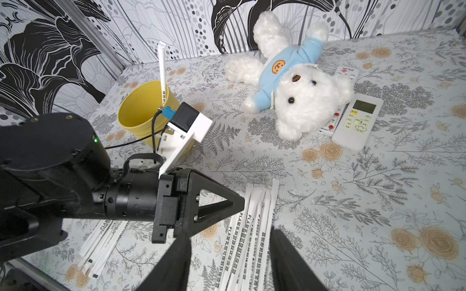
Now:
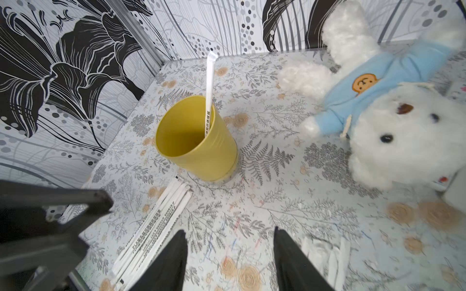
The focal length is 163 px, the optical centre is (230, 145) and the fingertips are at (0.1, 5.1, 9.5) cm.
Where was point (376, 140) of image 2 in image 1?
[286, 103]
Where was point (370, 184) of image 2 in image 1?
[289, 138]
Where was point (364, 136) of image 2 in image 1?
[280, 103]
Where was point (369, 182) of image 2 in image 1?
[288, 136]
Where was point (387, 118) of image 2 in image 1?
[288, 86]
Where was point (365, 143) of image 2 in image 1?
[281, 108]
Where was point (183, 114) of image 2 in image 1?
[143, 98]
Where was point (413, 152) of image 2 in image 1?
[305, 106]
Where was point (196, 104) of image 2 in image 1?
[154, 89]
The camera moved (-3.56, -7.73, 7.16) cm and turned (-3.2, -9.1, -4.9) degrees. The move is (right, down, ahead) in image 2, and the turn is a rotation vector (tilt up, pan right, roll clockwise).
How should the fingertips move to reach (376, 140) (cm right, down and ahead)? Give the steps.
Match in image 1: (286, 103)
Lens distortion: small
With the camera's turn undone = (286, 103) rotated by (3.2, 9.1, 4.9) degrees = (322, 96)
Disparity in x = 322 - 376 = -54 px
Pixels from centre = 322 - 230 = 92 px
Depth = (focal length * move right - pixels from centre * move ahead) / disparity = (163 * (-3.56) - 92 * 7.16) / (-54) = (-580.28 - 658.72) / (-54) = -1239 / (-54) = 22.9 cm
Right of the camera = (x - centre x) * depth / focal length = (376 - 230) * 22.9 / 163 = 20.5 cm
Down from the camera = (y - centre y) * depth / focal length = (140 - 145) * 22.9 / 163 = -0.7 cm
Offset = (right, down, depth) - fingertips = (20.5, -0.7, 22.9) - (0.1, 5.1, 9.5) = (20.4, -5.8, 13.4) cm
Between the fingers? no
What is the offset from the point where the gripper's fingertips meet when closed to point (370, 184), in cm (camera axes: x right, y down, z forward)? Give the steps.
Match in image 1: (289, 138)
Lens distortion: small
With the camera's turn undone = (289, 138) rotated by (3.2, 9.1, 4.9) degrees = (321, 135)
Disparity in x = 321 - 370 = -49 px
Pixels from centre = 321 - 230 = 91 px
Depth = (focal length * move right - pixels from centre * move ahead) / disparity = (163 * (-3.56) - 91 * 7.16) / (-49) = (-580.28 - 651.56) / (-49) = -1231.84 / (-49) = 25.1 cm
Right of the camera ~ 21.6 cm
Down from the camera ~ 5.6 cm
Offset = (right, down, depth) - fingertips = (21.6, 5.6, 25.1) - (0.1, 5.1, 9.5) = (21.5, 0.5, 15.6) cm
Between the fingers? no
